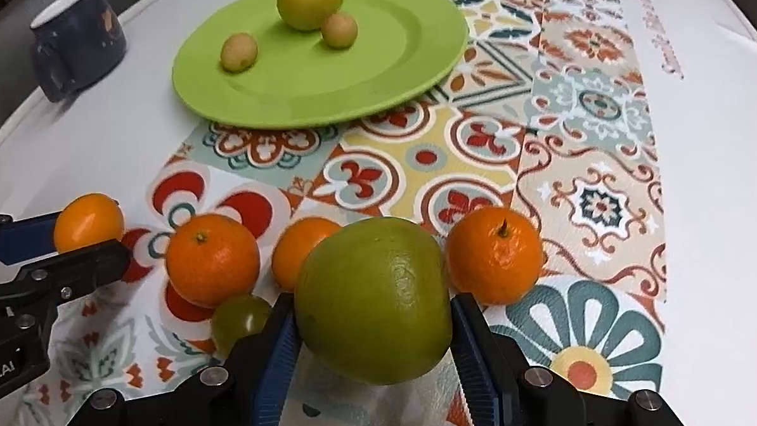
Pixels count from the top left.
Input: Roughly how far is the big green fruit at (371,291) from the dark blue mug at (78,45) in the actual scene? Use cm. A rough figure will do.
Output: 35 centimeters
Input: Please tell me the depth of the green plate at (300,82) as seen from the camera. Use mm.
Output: 248 millimeters
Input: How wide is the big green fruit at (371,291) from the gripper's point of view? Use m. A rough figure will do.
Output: 0.04 meters
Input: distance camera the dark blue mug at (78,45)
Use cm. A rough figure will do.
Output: 26 centimeters
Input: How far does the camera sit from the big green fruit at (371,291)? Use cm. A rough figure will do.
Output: 9 centimeters
